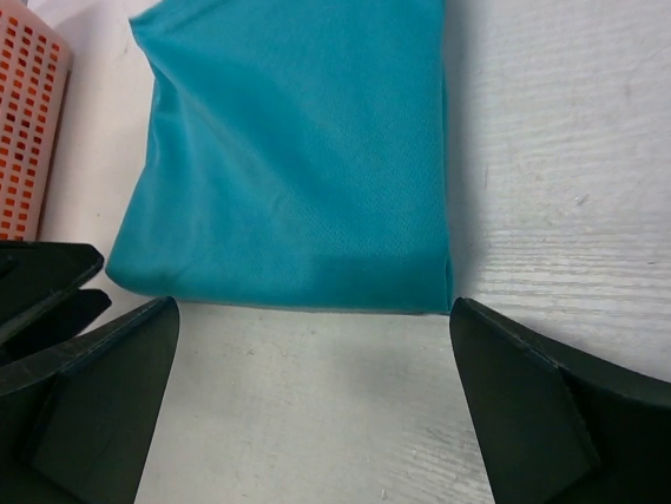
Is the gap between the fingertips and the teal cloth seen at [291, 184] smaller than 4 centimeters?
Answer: Nope
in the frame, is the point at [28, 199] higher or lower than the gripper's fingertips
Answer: Higher
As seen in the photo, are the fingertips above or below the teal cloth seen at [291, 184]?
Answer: Below
